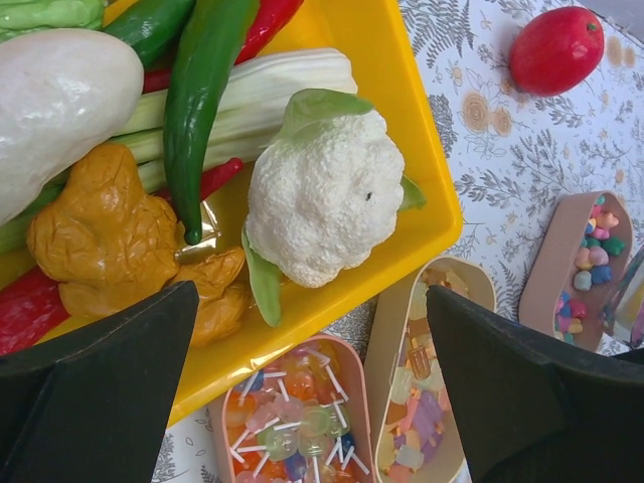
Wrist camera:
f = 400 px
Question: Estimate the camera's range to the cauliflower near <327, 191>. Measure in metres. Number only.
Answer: 0.208

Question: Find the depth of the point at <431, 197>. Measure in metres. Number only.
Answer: 0.293

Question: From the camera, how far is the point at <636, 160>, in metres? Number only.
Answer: 0.546

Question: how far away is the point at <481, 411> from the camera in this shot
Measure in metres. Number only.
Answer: 0.101

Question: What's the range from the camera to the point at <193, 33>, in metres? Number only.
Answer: 0.204

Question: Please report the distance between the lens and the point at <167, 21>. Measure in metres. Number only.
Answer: 0.212

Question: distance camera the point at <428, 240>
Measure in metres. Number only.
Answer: 0.282

